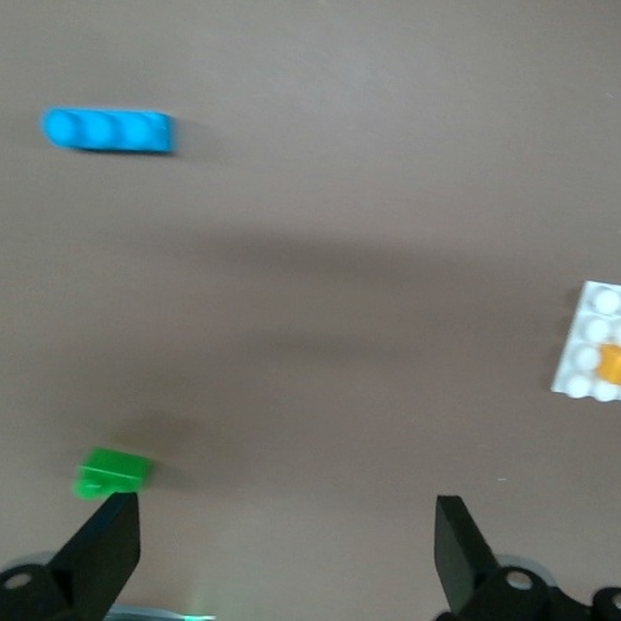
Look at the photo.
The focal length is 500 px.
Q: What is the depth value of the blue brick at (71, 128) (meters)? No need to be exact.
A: around 0.42 m
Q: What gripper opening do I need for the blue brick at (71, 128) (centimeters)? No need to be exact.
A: around 3 cm
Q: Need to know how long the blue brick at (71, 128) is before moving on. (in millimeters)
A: around 105 mm
